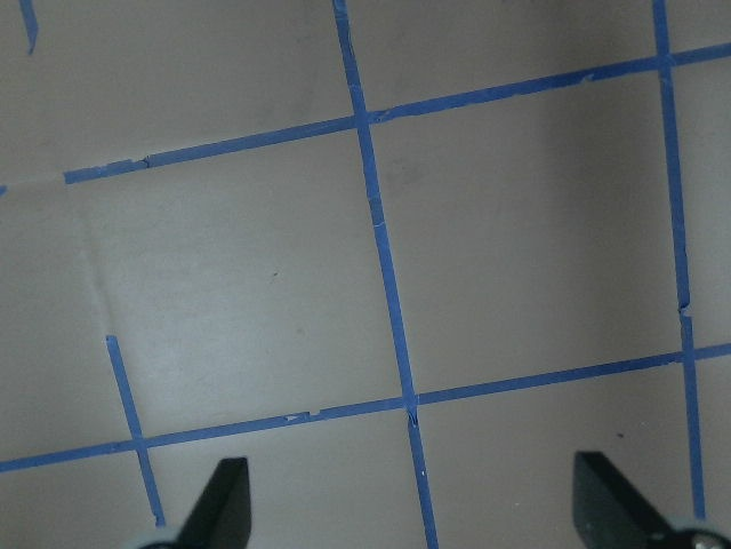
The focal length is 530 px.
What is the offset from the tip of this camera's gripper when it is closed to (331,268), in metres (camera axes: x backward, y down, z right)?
(-0.283, -0.063, -0.045)

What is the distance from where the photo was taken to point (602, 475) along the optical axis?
13.0 cm

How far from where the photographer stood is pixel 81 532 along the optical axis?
0.494m

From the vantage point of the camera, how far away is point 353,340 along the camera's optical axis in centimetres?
45.3

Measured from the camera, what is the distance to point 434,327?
0.449 meters

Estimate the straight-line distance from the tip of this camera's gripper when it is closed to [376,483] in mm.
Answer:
342

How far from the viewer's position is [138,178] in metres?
0.433

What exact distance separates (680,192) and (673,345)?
12.9 centimetres

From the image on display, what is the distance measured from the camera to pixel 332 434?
468mm

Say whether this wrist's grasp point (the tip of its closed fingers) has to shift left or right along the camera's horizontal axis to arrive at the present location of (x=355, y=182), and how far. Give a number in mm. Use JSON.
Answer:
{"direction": "left", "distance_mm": 24}

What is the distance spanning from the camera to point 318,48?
0.412 metres

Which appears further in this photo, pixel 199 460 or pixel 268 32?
pixel 199 460

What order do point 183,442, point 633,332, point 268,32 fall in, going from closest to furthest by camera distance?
1. point 268,32
2. point 633,332
3. point 183,442

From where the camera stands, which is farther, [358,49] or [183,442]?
[183,442]

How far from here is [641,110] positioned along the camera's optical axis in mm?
413

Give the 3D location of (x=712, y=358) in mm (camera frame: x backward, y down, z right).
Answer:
(-447, 74, 289)

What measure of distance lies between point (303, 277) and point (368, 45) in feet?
0.630

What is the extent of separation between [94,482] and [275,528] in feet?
0.566

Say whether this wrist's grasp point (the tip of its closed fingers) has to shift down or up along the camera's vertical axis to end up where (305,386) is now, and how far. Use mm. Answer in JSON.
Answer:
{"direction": "down", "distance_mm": 40}

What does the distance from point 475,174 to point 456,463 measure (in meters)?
0.254

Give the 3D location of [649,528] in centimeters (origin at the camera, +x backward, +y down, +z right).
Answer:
(-10.9, 5.4, 5.8)

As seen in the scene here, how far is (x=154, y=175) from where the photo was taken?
0.433 metres

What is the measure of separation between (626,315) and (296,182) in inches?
11.65

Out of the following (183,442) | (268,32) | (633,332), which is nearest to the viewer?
(268,32)

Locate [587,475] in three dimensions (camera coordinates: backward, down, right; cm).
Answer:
(-13.6, 5.3, 5.6)

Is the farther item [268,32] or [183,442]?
[183,442]

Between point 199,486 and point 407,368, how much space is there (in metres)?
0.221
